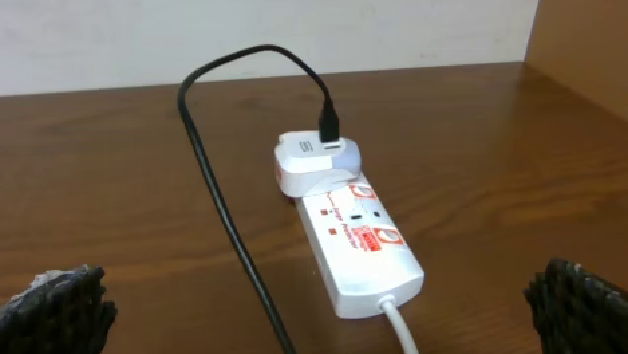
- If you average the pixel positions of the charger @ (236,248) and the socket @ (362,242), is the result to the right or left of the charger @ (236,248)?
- right
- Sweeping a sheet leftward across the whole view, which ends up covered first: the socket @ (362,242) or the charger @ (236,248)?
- the socket
